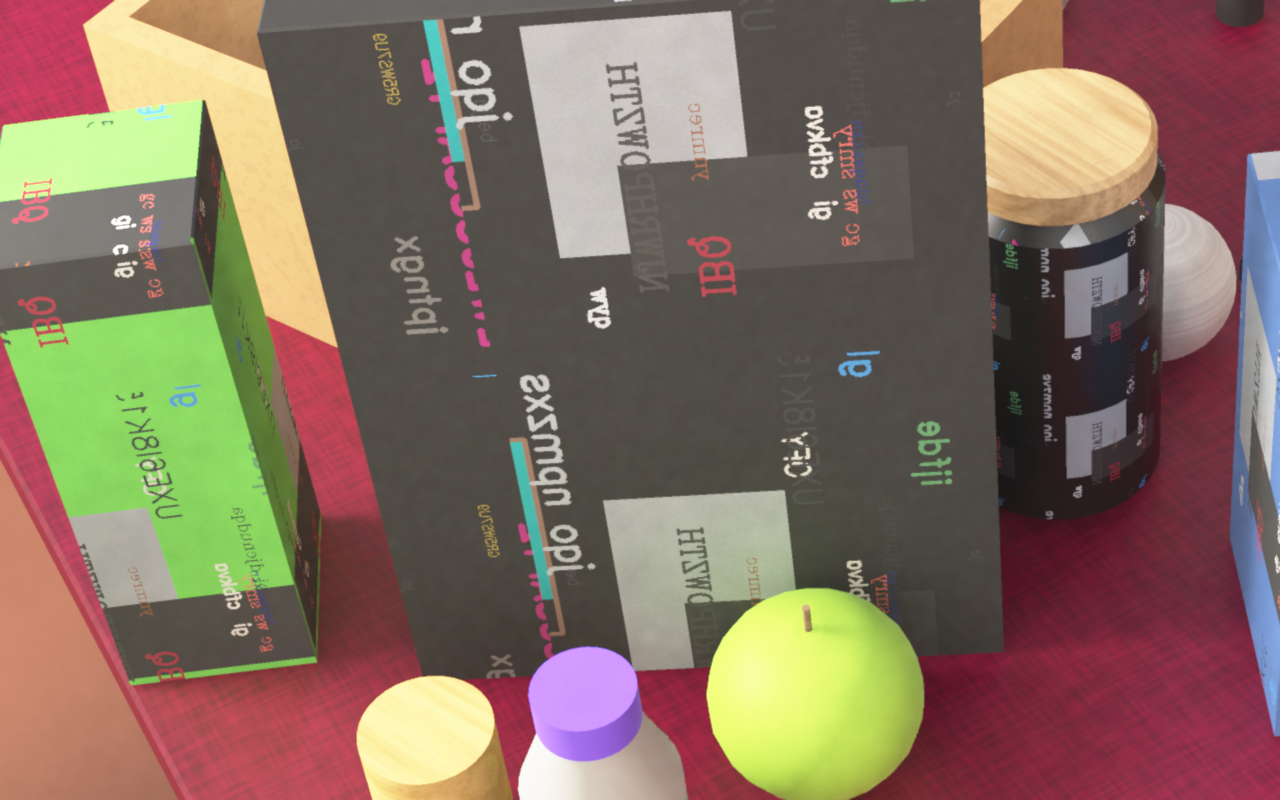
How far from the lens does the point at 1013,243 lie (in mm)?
873

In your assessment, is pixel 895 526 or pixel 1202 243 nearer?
pixel 895 526

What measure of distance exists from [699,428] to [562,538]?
67 millimetres

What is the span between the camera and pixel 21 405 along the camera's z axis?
106.6 centimetres

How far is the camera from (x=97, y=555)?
0.910 m

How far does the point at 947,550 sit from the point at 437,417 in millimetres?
169

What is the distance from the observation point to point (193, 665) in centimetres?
95.0

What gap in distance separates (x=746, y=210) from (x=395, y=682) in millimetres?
241

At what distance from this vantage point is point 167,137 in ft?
2.823

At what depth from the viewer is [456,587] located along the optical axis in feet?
2.977

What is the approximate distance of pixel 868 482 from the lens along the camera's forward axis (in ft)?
2.846

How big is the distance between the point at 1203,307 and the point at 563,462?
25.4 centimetres

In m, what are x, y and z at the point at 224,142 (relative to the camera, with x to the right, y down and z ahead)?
(-0.153, -0.095, 1.026)

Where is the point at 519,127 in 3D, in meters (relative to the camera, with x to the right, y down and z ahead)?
(-0.034, -0.076, 0.774)

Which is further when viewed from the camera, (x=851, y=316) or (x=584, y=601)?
(x=584, y=601)

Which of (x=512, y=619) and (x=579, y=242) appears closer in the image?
(x=579, y=242)

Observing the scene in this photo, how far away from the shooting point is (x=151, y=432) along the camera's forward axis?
0.874 meters
